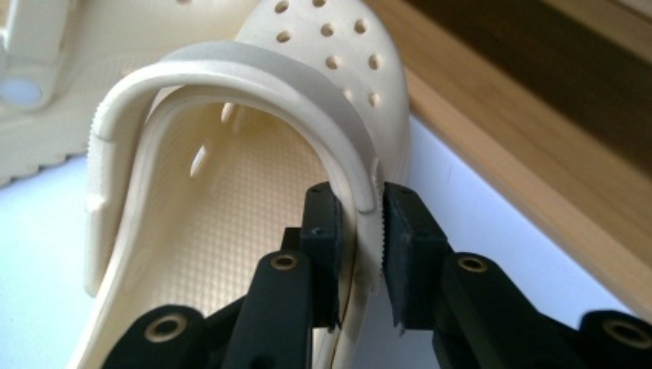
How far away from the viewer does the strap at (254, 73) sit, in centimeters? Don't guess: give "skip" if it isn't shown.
about 7.8cm
